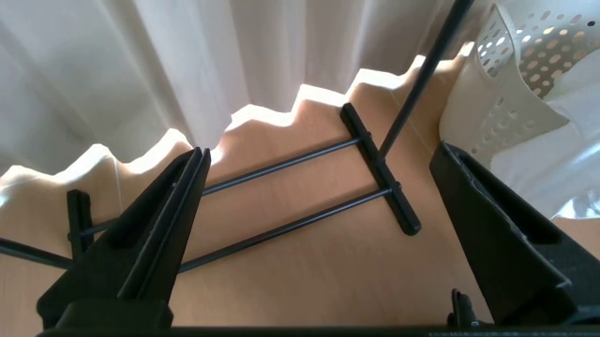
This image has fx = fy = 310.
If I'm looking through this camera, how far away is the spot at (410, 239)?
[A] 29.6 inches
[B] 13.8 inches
A
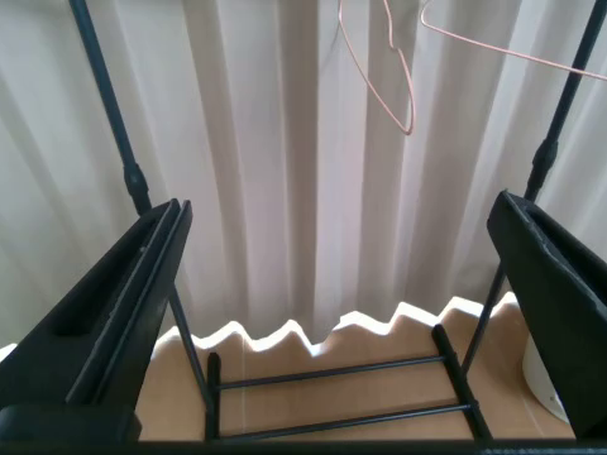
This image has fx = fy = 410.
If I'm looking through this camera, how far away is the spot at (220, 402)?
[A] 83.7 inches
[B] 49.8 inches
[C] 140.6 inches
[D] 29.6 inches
B
